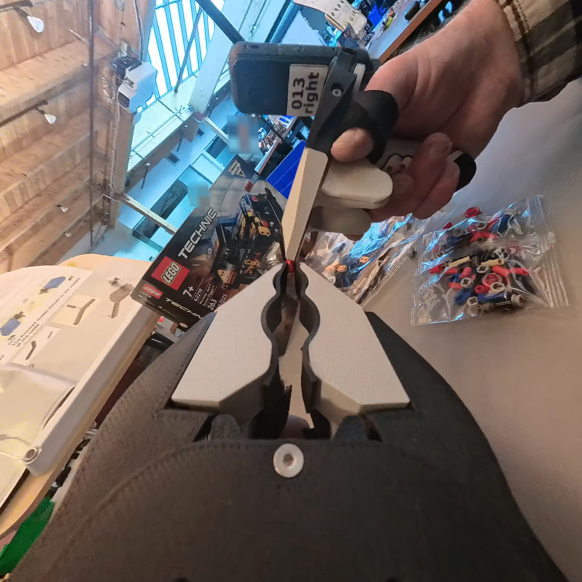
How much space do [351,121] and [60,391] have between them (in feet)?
1.226

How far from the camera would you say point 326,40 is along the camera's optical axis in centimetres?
408.4

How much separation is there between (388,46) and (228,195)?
1.408 metres

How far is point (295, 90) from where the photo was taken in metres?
0.201

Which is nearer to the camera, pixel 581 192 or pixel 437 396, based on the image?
pixel 437 396

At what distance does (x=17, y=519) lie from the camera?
0.217 metres

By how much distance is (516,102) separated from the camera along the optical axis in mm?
165

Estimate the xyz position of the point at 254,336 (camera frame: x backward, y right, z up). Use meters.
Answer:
(-0.084, -0.013, -0.016)

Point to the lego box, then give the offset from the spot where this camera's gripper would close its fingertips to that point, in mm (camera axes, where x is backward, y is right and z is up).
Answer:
[214, 261], offset (-152, -95, 21)

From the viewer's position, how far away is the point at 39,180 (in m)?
3.992

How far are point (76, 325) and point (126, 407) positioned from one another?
1.202ft

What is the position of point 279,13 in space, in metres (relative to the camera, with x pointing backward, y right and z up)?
(-4.359, -0.208, 4.954)

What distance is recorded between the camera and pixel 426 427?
2.30 inches

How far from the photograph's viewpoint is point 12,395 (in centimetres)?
27.2

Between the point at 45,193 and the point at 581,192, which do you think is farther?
the point at 45,193

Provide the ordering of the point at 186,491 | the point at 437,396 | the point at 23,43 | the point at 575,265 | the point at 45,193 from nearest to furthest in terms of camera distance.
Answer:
the point at 186,491, the point at 437,396, the point at 575,265, the point at 23,43, the point at 45,193

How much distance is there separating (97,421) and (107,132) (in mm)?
5440

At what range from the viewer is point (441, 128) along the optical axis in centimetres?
17.2
